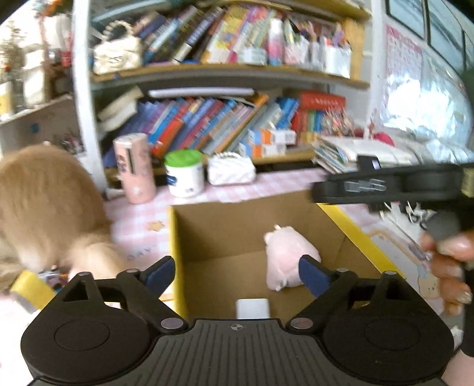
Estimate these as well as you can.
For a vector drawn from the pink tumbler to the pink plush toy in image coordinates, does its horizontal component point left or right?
right

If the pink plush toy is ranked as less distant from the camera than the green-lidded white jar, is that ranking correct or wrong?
correct

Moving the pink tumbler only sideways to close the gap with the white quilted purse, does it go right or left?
right

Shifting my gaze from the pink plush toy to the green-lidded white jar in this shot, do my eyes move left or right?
left

